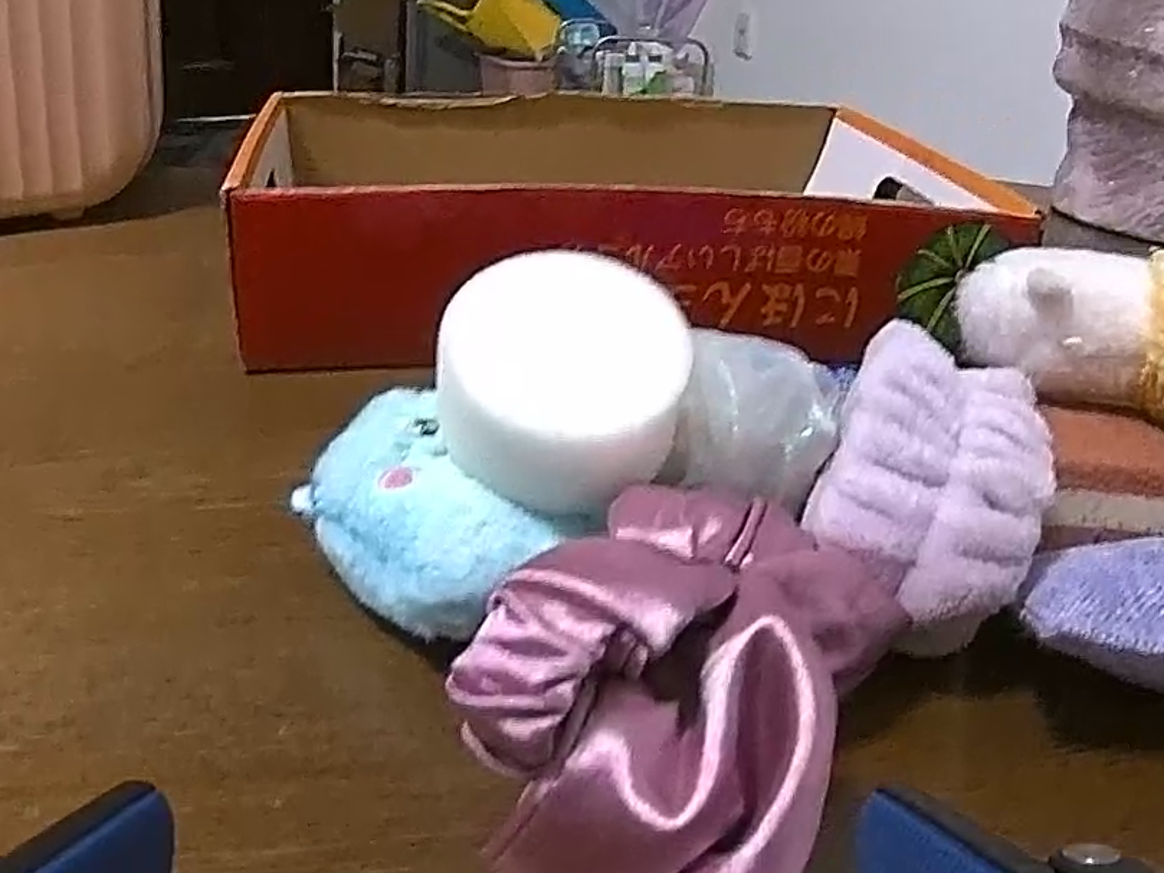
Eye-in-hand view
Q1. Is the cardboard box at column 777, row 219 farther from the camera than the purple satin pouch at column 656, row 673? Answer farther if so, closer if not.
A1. farther

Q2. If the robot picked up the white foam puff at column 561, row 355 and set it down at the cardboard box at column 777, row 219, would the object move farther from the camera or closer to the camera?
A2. farther

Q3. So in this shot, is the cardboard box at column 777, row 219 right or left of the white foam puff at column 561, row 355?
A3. right

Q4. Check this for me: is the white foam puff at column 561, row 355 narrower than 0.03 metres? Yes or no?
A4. No.

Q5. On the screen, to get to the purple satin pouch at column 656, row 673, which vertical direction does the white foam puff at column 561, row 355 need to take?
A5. down

